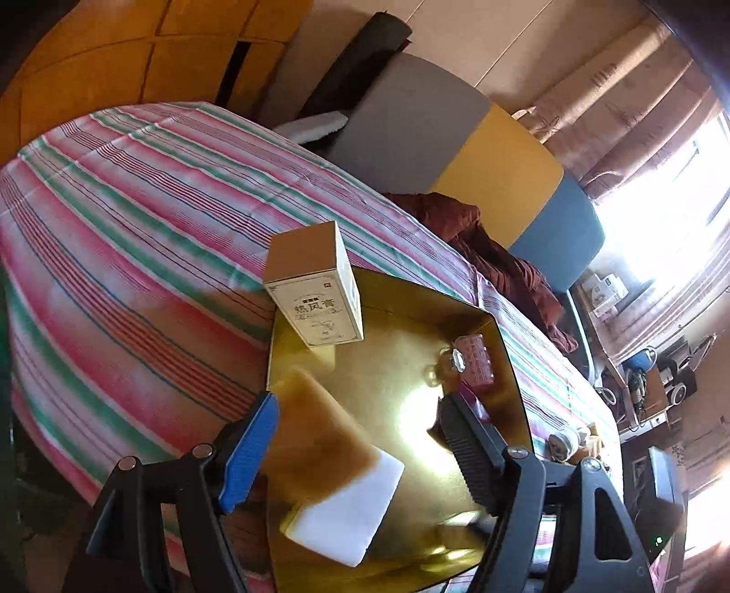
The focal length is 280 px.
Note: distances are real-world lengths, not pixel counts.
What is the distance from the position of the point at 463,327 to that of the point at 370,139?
0.787 m

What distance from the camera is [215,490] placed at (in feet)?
0.201

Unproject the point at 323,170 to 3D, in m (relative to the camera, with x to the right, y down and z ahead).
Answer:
(-0.062, -0.261, 0.445)

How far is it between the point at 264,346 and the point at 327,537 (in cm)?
16.1

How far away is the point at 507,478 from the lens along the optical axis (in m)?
0.067

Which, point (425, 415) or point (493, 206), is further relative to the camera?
point (493, 206)

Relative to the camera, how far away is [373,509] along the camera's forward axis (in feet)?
0.563

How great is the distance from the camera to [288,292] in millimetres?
180

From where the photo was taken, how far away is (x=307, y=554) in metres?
0.149

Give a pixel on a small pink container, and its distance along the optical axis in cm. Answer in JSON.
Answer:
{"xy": [477, 361], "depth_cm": 30.4}

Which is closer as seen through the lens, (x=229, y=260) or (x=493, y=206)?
(x=229, y=260)

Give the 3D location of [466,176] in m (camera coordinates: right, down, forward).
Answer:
(0.369, -0.488, 0.825)

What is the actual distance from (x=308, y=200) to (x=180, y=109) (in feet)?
1.313

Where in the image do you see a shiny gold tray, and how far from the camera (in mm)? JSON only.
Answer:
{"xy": [502, 392], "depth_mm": 300}

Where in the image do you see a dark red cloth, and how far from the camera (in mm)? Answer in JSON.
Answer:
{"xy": [502, 260], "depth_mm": 615}

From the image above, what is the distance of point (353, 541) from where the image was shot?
151mm

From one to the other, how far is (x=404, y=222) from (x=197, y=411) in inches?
16.79

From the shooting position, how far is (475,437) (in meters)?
0.083

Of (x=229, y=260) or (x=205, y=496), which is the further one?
(x=229, y=260)

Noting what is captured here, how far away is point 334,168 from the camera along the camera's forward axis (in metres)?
0.469

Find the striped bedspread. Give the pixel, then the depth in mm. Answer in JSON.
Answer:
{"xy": [137, 228], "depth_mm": 220}

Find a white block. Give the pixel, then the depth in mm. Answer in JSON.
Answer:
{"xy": [351, 516], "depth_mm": 162}
